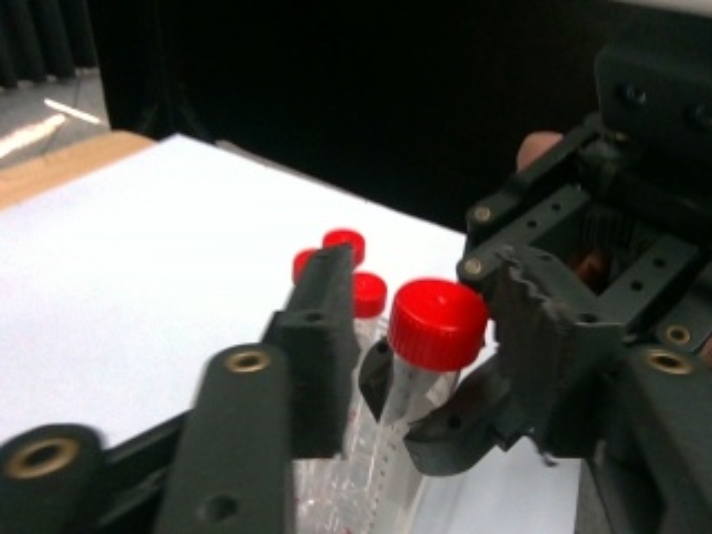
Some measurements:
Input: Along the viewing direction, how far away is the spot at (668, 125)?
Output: 137 mm
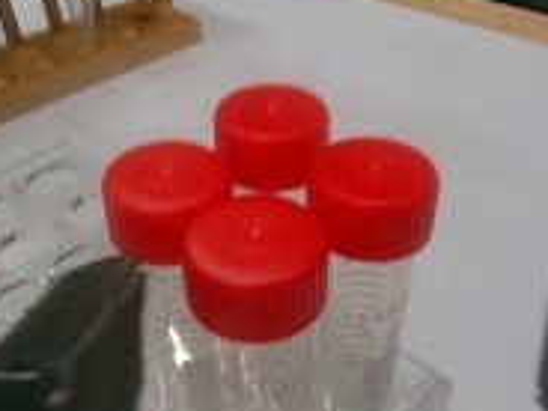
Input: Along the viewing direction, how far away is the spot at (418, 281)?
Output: 260 mm
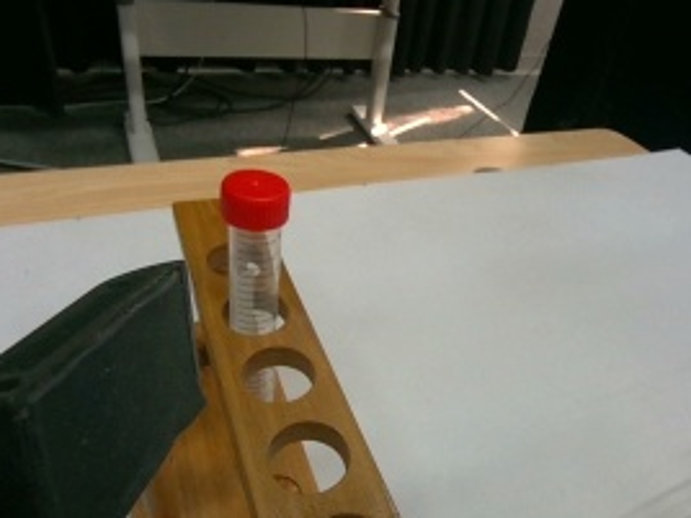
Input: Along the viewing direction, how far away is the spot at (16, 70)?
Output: 1525 mm
